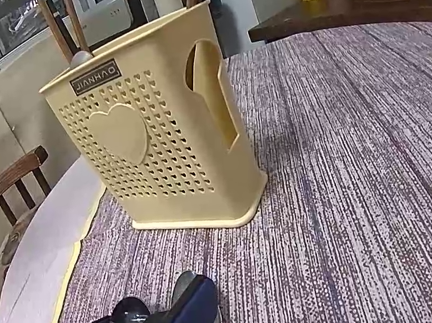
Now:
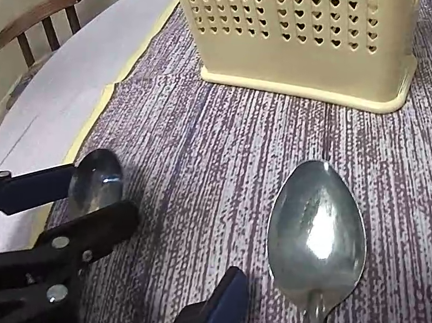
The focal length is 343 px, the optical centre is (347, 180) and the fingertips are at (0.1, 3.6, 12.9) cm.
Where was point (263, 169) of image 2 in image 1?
[171, 282]
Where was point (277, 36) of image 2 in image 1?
[161, 193]
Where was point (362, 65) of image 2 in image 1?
[214, 200]
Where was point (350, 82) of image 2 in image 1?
[213, 212]
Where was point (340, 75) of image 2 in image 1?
[206, 209]
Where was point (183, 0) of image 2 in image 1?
[103, 180]
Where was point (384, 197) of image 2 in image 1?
[238, 284]
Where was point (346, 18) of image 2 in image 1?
[189, 174]
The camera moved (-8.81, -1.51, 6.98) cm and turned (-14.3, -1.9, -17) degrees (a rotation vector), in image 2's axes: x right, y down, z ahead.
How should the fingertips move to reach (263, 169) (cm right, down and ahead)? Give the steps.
Match in image 1: (171, 282)
Lens distortion: too large to triangulate
Depth by eye ≈ 15.6 cm
Right of the camera = (x - centre x) * depth / focal length = (263 - 347) * 15.6 / 343 = -3.8 cm
Down from the camera = (y - centre y) * depth / focal length = (169 - 180) * 15.6 / 343 = -0.5 cm
Offset = (right, down, depth) - fingertips = (-3.8, -0.5, 15.6) - (0.1, 3.6, 12.9) = (-3.9, -4.1, 2.7) cm
Between the fingers? no
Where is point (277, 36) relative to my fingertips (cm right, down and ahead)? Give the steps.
Match in image 1: (161, 193)
Lens distortion: too large to triangulate
Depth by eye ≈ 15.9 cm
Right of the camera ≈ -3.5 cm
Down from the camera ≈ -7.3 cm
Offset = (right, down, depth) - fingertips = (-3.5, -7.3, 15.9) - (0.1, 3.6, 12.9) = (-3.6, -10.9, 3.0) cm
Between the fingers? no
